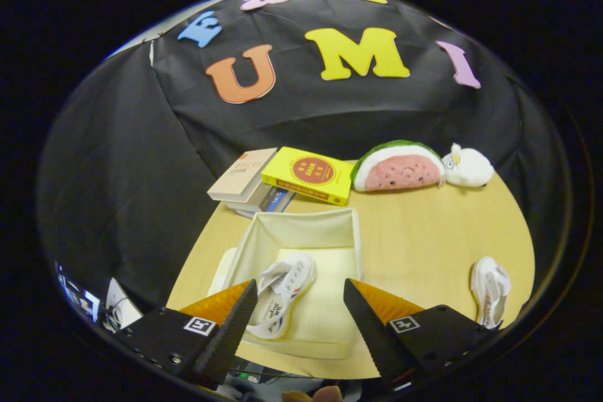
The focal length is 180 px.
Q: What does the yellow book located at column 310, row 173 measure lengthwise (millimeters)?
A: Around 269 mm
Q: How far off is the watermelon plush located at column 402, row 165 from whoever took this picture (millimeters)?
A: Around 440 mm
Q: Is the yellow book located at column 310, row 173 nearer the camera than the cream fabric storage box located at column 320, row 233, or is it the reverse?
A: The cream fabric storage box
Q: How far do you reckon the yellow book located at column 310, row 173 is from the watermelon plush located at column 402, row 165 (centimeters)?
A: Around 27.4 cm
